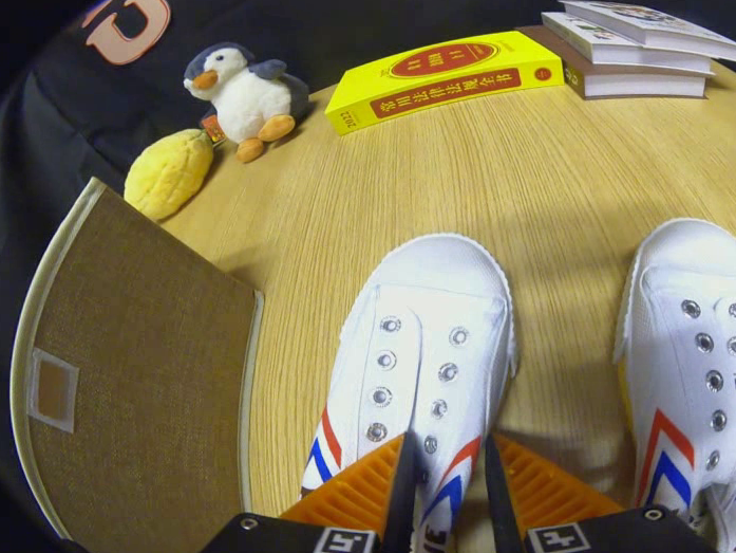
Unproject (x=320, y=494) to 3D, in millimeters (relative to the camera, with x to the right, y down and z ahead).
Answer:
(-20, 78, 91)

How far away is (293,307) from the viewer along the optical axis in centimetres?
25.9

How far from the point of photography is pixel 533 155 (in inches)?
9.48

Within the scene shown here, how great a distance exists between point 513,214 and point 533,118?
143 mm

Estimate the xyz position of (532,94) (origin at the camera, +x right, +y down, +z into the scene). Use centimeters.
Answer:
(15.8, -22.8, 29.0)

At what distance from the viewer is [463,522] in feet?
0.398

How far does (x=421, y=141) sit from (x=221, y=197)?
0.957ft

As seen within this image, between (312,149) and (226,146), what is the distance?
30.3cm

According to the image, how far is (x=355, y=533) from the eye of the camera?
2.39 inches

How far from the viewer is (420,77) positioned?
31.6cm

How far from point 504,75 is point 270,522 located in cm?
41.6

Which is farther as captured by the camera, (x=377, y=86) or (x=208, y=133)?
(x=208, y=133)

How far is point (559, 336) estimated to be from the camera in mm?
158

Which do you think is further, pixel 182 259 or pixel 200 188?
pixel 200 188

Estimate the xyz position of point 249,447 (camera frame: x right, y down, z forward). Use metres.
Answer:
(-0.090, 0.132, 0.206)

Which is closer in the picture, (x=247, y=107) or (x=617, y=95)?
(x=617, y=95)

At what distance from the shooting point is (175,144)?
0.444 meters

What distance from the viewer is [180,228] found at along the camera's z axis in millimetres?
468

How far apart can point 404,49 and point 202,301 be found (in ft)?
1.950

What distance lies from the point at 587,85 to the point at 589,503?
365mm

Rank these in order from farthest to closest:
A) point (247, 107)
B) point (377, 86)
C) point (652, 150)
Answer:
point (247, 107) → point (377, 86) → point (652, 150)

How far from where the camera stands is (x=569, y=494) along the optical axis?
7.2 cm

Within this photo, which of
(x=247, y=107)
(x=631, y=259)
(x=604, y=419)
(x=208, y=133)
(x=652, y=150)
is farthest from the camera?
(x=208, y=133)
